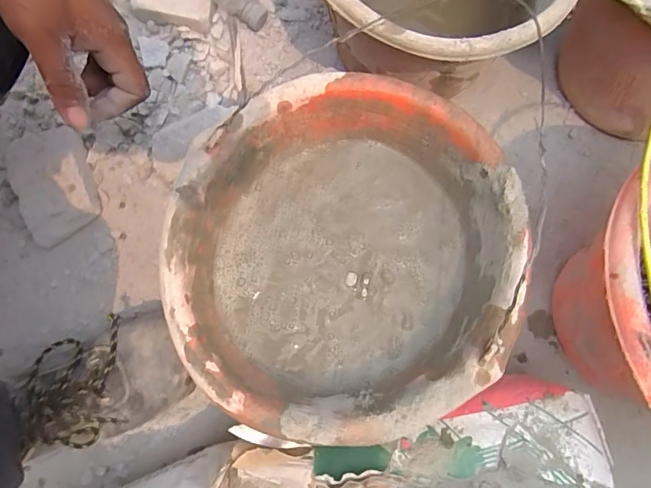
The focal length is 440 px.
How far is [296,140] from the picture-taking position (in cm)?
40.8

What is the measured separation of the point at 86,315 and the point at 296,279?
0.28 m

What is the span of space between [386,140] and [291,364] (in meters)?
0.22

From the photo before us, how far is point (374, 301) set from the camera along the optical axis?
0.40 metres

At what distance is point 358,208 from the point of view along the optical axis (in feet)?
1.36

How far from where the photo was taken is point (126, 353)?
17.56 inches

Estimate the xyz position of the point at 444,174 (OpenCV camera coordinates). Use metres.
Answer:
(0.111, -0.065, 0.407)

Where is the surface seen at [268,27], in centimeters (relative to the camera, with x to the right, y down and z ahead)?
(-7.9, -30.1, 60.9)

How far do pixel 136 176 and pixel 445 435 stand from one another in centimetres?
45.2

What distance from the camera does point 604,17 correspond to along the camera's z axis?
1.442 ft

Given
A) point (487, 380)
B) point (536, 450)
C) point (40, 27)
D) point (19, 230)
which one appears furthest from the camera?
point (19, 230)

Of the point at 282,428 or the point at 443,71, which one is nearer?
the point at 282,428

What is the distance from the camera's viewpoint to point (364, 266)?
40.1cm

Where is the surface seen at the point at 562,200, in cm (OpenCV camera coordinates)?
(30.4, -5.6, 56.5)

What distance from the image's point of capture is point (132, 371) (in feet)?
1.46

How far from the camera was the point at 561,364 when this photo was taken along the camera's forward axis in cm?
51.3

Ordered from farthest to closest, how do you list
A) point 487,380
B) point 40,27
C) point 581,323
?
1. point 581,323
2. point 487,380
3. point 40,27

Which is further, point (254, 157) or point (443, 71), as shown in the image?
point (443, 71)

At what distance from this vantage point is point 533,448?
1.262ft

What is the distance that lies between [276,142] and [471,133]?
168mm

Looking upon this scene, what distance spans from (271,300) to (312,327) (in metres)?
0.04

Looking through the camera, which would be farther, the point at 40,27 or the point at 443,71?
the point at 443,71

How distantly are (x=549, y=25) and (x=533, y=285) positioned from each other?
11.38 inches
